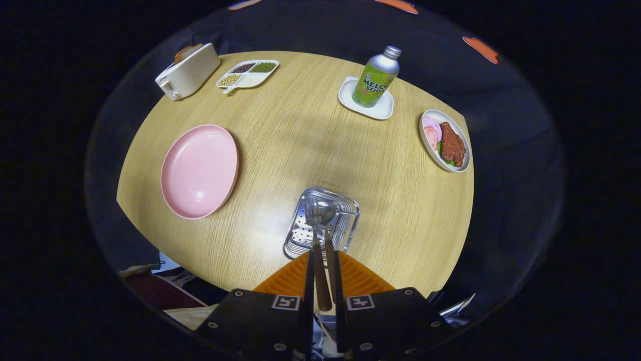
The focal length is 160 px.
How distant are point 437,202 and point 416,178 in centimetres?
8.8

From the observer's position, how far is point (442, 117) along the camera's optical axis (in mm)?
343

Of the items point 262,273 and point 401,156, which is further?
point 401,156

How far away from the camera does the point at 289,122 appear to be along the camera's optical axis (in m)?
0.31

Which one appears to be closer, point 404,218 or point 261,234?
point 261,234

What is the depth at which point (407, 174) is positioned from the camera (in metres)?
0.32

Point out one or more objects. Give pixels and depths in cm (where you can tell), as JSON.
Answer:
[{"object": "spoon", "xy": [326, 213]}, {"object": "round wooden table", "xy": [300, 130], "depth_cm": 30.7}, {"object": "divided snack tray", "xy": [248, 73], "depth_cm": 29.5}, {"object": "wire cutlery holder", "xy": [350, 216]}, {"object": "pink plate", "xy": [199, 170], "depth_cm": 26.2}, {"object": "white coaster", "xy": [382, 110], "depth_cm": 33.3}]

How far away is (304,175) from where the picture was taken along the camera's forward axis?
0.29 meters

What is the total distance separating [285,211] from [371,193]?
16.3 cm

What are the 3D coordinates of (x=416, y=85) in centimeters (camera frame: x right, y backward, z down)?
(36.6, -44.6, -45.9)

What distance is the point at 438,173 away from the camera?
0.33 metres

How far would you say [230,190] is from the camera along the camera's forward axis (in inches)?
9.88

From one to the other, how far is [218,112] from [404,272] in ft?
1.95

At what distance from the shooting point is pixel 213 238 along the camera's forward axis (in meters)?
0.25

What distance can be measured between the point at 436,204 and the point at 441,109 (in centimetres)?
37.3

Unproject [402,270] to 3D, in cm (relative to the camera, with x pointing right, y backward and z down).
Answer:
(16.7, -27.9, 20.3)

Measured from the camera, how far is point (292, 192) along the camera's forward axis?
0.28m

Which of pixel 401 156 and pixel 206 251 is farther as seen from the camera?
pixel 401 156
